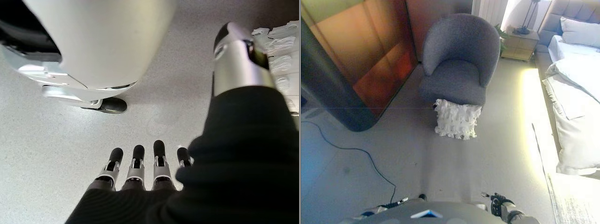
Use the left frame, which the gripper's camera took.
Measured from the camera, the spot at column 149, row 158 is 58.9 cm away.
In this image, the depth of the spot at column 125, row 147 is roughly 57.6 cm.
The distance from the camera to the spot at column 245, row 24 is 56.9 cm.
